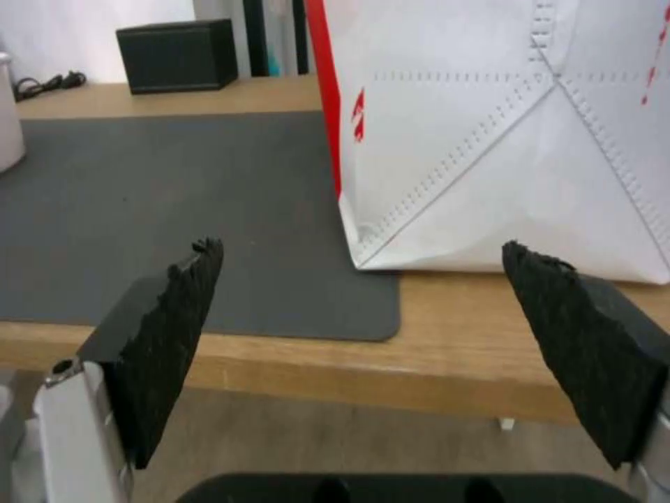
<question>Tell me how far into the scene the point at (246, 172) sits, measured from the camera. (Unit: centimetres) Just the number.</question>
<answer>42.5</answer>
<question>In this picture, how far from the camera is the point at (279, 184) (centimetres)? Just the number.</question>
<answer>39.9</answer>
<question>Tell me if the point at (530, 410) is nearer to the camera than 40 cm.</question>
<answer>yep</answer>
